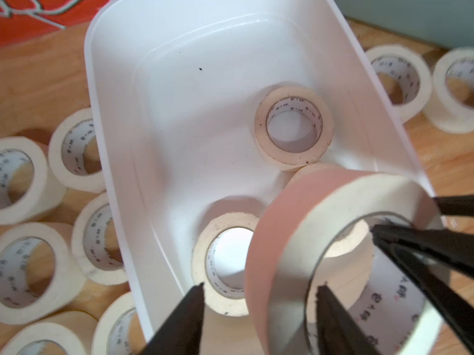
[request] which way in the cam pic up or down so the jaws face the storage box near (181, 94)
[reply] Up
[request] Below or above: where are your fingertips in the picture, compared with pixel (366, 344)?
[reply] Above
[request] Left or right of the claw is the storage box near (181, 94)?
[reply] Left
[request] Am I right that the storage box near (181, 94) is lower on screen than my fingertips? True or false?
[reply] False
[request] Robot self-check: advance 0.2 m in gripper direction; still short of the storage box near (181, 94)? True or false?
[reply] True
